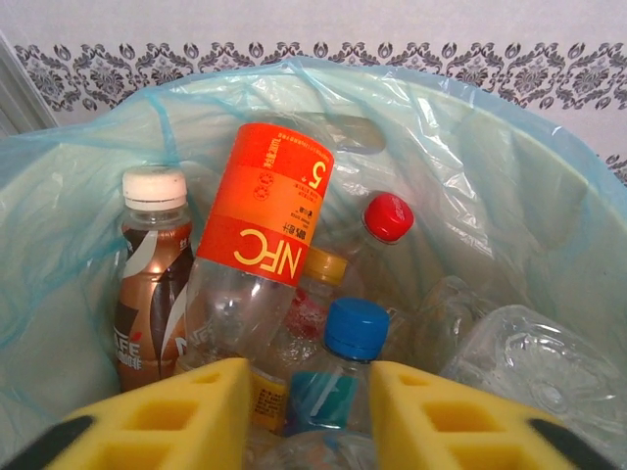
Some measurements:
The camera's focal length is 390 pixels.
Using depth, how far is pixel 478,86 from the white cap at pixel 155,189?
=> ~13.3 in
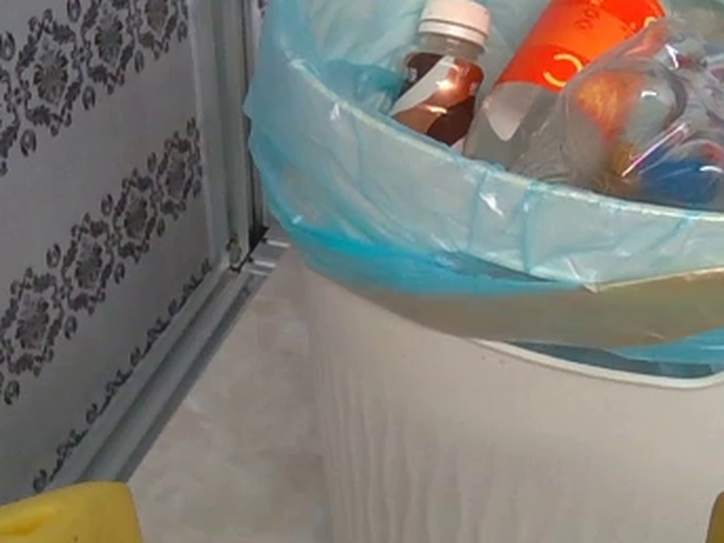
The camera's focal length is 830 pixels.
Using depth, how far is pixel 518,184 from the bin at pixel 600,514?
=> ~4.9 in
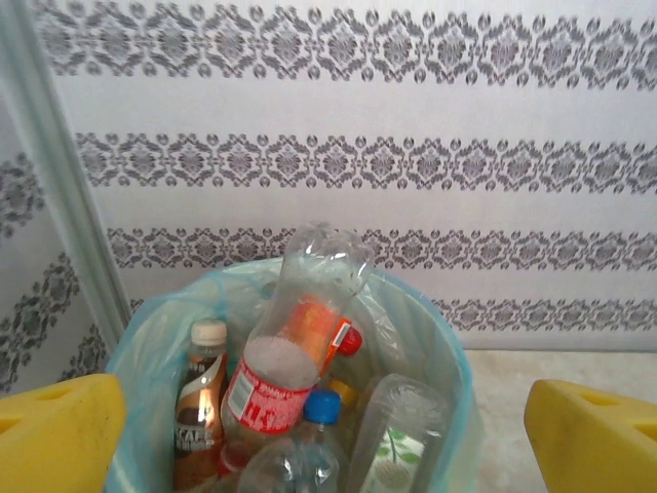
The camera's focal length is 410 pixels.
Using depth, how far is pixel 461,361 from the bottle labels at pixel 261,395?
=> ~6.0 in
